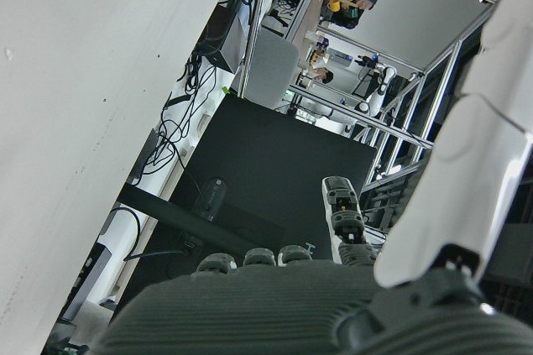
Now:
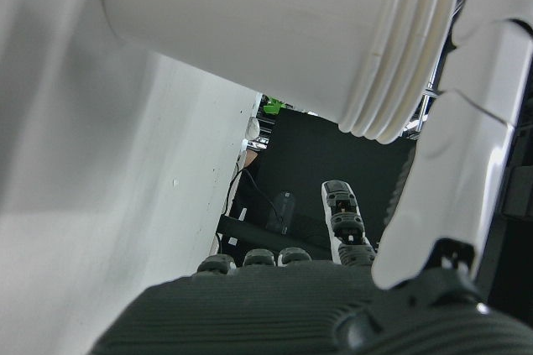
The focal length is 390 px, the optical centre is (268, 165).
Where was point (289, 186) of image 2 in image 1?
[222, 174]
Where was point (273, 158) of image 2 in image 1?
[210, 143]
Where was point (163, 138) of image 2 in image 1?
out of view
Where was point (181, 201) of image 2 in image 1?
[30, 97]
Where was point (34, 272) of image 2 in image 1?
out of view
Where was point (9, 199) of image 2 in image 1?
out of view
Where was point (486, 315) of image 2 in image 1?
on the gripper
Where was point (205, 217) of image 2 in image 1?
[91, 159]
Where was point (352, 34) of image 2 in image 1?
out of view
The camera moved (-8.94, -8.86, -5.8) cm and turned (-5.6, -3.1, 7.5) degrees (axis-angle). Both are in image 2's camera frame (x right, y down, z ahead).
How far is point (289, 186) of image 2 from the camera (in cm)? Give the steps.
Same point in image 1: (222, 174)
Lens distortion: small
Without the rotation = (222, 174) rotated by (5.6, 3.1, -7.5) degrees = (242, 141)
Disparity in x = 242 − 289 = -47 px
Pixels from centre = 242 − 268 = -26 px
Depth = (focal length × move right − pixels from centre × move ahead) / disparity = (390 × (-8.94) − (-26) × (-5.8)) / (-47) = (-3486.6 − 150.8) / (-47) = -3637.4 / (-47) = 77.4 cm
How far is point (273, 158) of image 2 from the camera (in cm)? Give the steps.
Same point in image 1: (210, 143)
Lens distortion: small
Without the rotation = (210, 143) rotated by (5.6, 3.1, -7.5) degrees = (226, 111)
Disparity in x = 226 − 273 = -47 px
Pixels from centre = 226 − 268 = -42 px
Depth = (focal length × move right − pixels from centre × move ahead) / disparity = (390 × (-8.94) − (-42) × (-5.8)) / (-47) = (-3486.6 − 243.6) / (-47) = -3730.2 / (-47) = 79.4 cm
